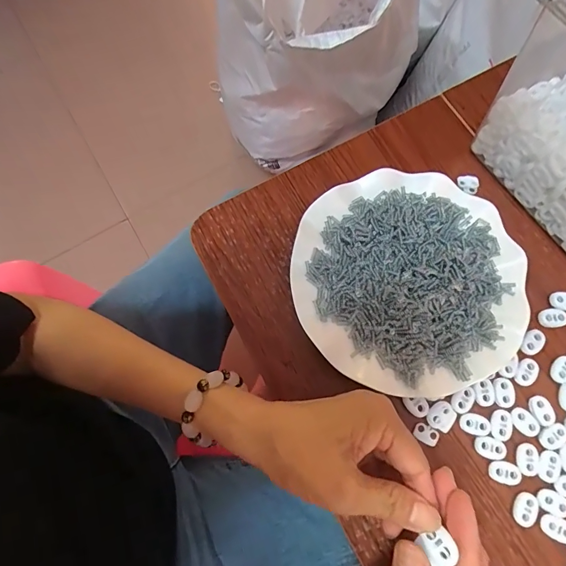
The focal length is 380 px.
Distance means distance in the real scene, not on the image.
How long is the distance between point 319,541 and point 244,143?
0.680 m

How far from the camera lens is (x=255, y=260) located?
343 millimetres

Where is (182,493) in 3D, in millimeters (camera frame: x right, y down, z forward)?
(-107, 224, 406)

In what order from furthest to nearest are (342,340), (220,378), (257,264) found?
(257,264) → (342,340) → (220,378)

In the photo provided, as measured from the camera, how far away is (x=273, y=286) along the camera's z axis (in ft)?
1.100

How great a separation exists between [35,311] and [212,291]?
0.632ft

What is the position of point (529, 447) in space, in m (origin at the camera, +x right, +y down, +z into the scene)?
(0.186, 0.124, 0.288)

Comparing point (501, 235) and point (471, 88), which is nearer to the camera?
point (501, 235)

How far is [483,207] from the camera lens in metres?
0.324

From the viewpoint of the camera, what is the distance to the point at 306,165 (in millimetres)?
365

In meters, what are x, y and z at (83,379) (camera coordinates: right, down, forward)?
(-0.155, 0.074, 0.295)

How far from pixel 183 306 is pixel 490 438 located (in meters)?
0.335

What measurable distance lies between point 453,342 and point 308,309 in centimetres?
11.6

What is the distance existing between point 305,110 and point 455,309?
0.471 meters

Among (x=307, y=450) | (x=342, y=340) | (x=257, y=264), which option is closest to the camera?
(x=307, y=450)

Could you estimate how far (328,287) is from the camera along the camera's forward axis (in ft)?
1.022

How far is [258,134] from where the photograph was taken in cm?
72.4

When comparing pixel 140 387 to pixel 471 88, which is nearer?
pixel 140 387

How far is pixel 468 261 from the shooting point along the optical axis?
0.311m

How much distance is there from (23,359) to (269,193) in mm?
246

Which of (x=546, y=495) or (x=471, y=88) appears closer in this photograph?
(x=546, y=495)

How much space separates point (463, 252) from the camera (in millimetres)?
312

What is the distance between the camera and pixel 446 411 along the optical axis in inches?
11.64
